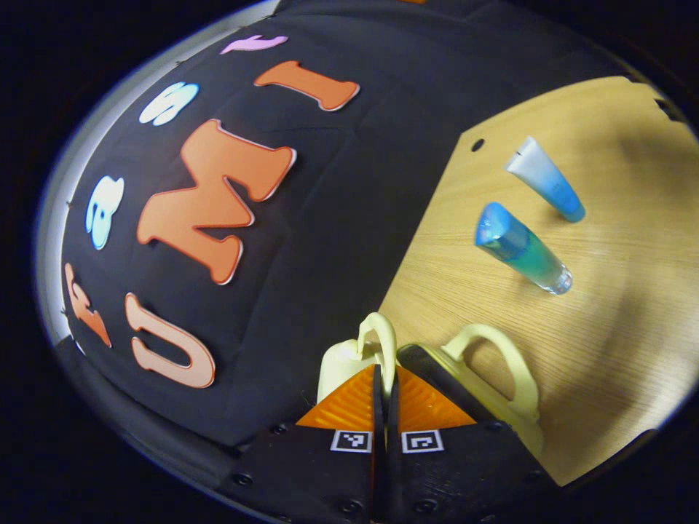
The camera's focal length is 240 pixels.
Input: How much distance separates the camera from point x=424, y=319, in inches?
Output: Looks like 17.9 in.
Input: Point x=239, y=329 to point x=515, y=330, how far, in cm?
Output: 60.7 cm
